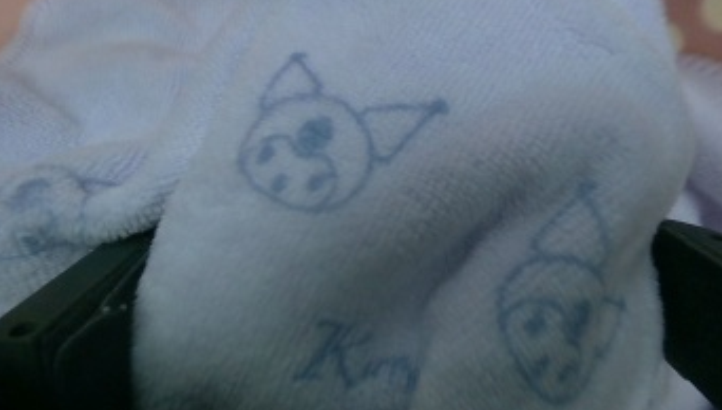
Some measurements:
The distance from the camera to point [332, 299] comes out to 6.6 cm.
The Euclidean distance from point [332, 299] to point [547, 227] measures 3.4 cm.
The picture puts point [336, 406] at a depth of 7.0 cm.
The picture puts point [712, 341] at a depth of 7.4 cm.
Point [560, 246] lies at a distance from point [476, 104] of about 2.4 cm.
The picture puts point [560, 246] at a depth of 6.7 cm.
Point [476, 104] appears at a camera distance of 6.5 cm.
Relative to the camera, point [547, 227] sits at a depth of 6.8 cm.
